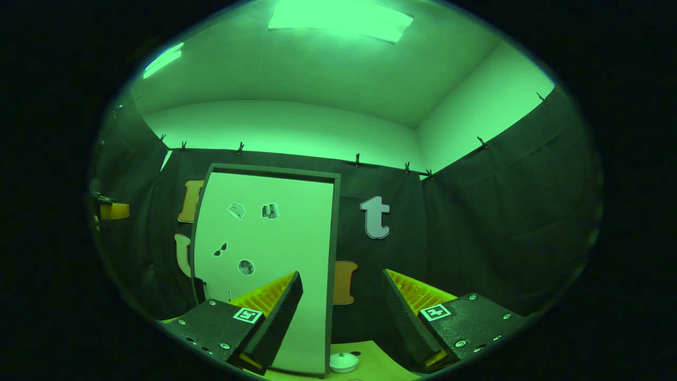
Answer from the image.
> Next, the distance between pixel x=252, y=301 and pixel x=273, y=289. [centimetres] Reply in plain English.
It comes to 2.3 cm.
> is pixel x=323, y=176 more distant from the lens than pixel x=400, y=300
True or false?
True.
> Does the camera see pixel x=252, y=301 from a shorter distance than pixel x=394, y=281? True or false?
True.
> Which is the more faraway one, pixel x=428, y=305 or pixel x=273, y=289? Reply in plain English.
The farther one is pixel x=273, y=289.
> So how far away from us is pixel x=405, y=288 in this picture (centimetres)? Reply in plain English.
Pixel x=405, y=288 sits about 9.7 cm away.
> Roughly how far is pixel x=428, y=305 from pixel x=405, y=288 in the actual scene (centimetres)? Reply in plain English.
My estimate is 2.7 cm.
